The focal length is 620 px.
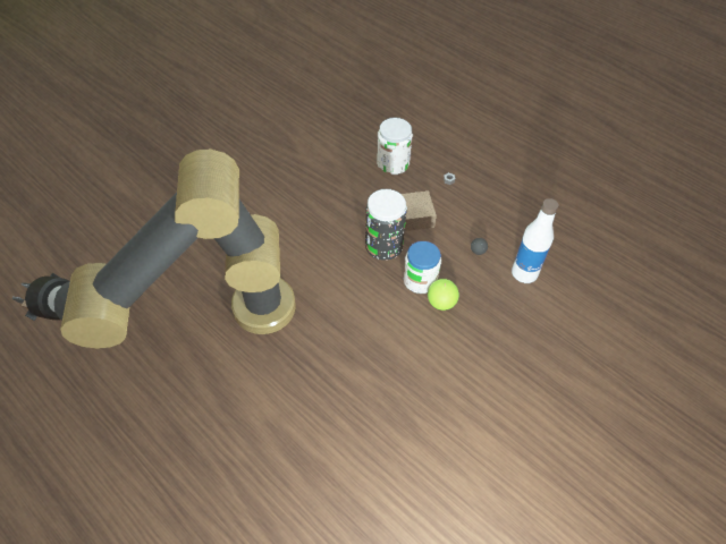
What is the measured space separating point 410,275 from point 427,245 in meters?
0.076

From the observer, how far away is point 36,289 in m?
1.122

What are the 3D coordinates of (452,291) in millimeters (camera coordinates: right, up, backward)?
(189, -42, -1317)

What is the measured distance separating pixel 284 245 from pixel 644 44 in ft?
4.388

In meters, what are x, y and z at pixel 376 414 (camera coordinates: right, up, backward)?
(0.026, -0.279, -1.215)

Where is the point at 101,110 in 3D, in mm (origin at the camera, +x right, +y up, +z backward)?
(-731, 452, -1732)

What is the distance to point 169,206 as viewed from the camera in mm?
1026

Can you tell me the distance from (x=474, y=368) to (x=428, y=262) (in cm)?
24.1

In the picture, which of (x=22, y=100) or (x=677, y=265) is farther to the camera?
(x=22, y=100)

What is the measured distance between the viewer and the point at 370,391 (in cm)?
124.3

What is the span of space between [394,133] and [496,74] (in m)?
0.527

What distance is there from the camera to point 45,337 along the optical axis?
130.8cm

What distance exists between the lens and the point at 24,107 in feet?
5.700

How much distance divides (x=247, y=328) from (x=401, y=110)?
31.61 inches

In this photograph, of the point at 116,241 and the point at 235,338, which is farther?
the point at 116,241

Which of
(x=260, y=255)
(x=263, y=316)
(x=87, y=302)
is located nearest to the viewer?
(x=87, y=302)

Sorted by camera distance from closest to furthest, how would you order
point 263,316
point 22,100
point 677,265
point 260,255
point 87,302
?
point 87,302 → point 260,255 → point 263,316 → point 677,265 → point 22,100

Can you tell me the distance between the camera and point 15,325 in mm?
1324

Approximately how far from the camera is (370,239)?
1392 mm

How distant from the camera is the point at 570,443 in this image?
1184 millimetres

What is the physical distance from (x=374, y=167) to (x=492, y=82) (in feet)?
1.637

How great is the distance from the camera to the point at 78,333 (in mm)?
1046

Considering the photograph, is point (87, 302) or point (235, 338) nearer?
point (87, 302)
